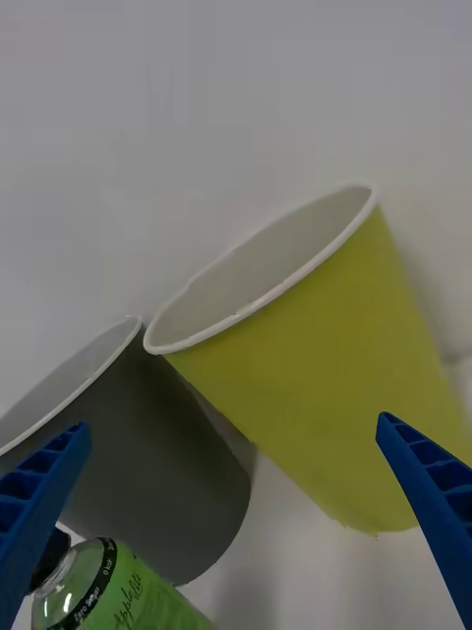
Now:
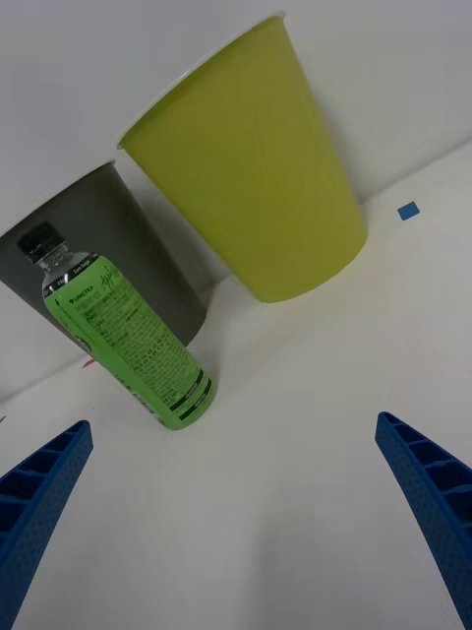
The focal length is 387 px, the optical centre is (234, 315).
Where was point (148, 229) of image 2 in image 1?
[182, 406]
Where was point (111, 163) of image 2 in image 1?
[140, 335]
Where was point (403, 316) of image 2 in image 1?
out of view
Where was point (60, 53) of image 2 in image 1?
[83, 192]
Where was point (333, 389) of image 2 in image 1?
out of view
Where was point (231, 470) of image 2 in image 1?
out of view
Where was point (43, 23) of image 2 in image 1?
[65, 162]
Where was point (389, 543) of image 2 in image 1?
out of view
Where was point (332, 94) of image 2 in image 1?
[417, 242]
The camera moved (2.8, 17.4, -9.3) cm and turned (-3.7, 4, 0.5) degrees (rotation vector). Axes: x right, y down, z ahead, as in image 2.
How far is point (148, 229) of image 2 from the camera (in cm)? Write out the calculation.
Match in image 1: (182, 406)
Lens distortion: small
Corrected for the turn = (182, 406) rotated by (3.7, -4, -0.5) degrees = (156, 381)
Parallax in y = 381 - 229 = 152 px
Pixels from centre = 381 - 315 = 66 px
Depth = (focal length × move down - pixels from centre × move ahead) / parallax = (387 × 17.4 - 66 × (-9.3)) / 152 = (6733.8 - (-613.8)) / 152 = 7347.6 / 152 = 48.3 cm
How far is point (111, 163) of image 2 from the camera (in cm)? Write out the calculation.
Match in image 1: (140, 335)
Lens distortion: small
Corrected for the turn = (140, 335) rotated by (3.7, -4, -0.5) degrees = (111, 311)
Parallax in y = 311 - 163 = 148 px
Pixels from centre = 311 - 315 = -4 px
Depth = (focal length × move down - pixels from centre × move ahead) / parallax = (387 × 17.4 - (-4) × (-9.3)) / 148 = (6733.8 - 37.2) / 148 = 6696.6 / 148 = 45.2 cm
